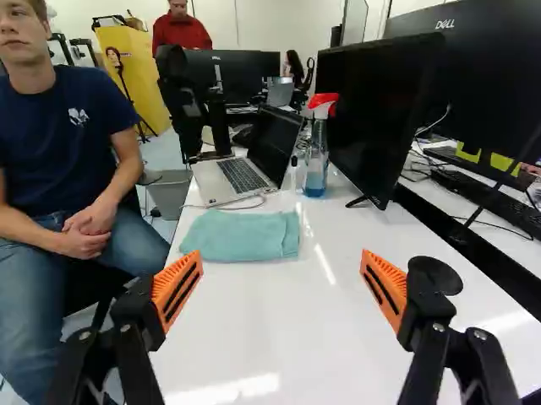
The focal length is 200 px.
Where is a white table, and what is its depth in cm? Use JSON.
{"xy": [291, 346], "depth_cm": 26.9}
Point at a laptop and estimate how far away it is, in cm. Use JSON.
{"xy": [246, 164], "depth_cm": 75.6}
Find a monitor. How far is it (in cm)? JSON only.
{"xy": [372, 122], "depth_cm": 46.8}
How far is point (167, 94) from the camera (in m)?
1.256
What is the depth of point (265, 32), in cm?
430.2
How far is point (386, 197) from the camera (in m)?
0.450
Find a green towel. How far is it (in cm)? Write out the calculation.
Position in the image: (243, 236)
Edges: (185, 235), (299, 237)
Size in the image = √((299 − 185)² + (237 − 235)²) = 114 px
Physical size ≈ 24.0 cm
Depth = focal length × physical size ÷ size in the image = 200 × 24.0 ÷ 114 = 42.1 cm
